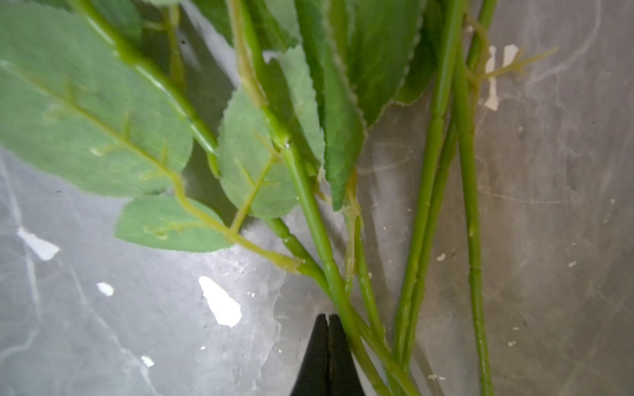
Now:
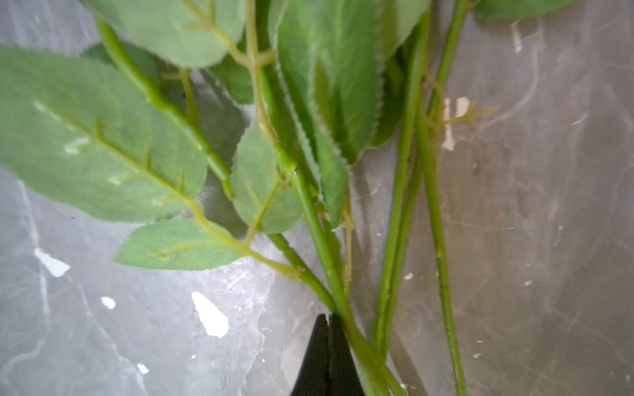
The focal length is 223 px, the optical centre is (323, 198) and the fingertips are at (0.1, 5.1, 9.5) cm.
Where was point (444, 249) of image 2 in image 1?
[478, 227]
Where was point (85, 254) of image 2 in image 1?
[76, 233]
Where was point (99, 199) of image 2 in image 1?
[86, 171]
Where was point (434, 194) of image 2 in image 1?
[470, 162]
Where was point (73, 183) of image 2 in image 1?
[58, 153]
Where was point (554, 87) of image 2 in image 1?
[619, 32]
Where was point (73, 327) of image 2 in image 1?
[68, 316]
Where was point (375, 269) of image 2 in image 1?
[404, 250]
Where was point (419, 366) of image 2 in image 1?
[449, 355]
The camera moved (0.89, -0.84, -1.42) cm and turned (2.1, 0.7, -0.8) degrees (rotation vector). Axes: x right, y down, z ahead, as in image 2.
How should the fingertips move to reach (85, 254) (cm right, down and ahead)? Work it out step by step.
In image 1: (76, 233)
Lens distortion: small
Corrected for the turn = (76, 233) rotated by (-2.1, -0.7, 0.8) degrees = (68, 238)
Parallax in x = 68 - 85 = -17 px
Pixels from centre = 68 - 323 = -255 px
Depth = (focal length * move right - pixels from centre * move ahead) / parallax = (223 * 0.89 - (-255) * (-1.42)) / (-17) = (198.47 - 362.1) / (-17) = -163.63 / (-17) = 9.6 cm
Right of the camera ~ -10.3 cm
Down from the camera ~ 2.2 cm
From the fingertips = (right, down, depth) - fingertips = (-10.3, 2.2, 9.6) - (0.1, 5.1, 9.5) = (-10.4, -2.9, 0.1) cm
Would closing now pinch that exact spot? no
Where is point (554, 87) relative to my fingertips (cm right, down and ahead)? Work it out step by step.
In image 1: (619, 32)
Lens distortion: small
Corrected for the turn = (619, 32) rotated by (-2.1, -0.7, 0.8) degrees = (606, 51)
Parallax in x = 606 - 554 = 52 px
Pixels from centre = 606 - 323 = 283 px
Depth = (focal length * move right - pixels from centre * move ahead) / parallax = (223 * 0.89 - 283 * (-1.42)) / 52 = (198.47 - (-401.86)) / 52 = 600.33 / 52 = 11.5 cm
Right of the camera ~ 11.9 cm
Down from the camera ~ -5.4 cm
From the fingertips = (right, down, depth) - fingertips = (11.9, -5.4, 11.5) - (0.1, 5.1, 9.5) = (11.8, -10.5, 2.0) cm
Would closing now pinch that exact spot? no
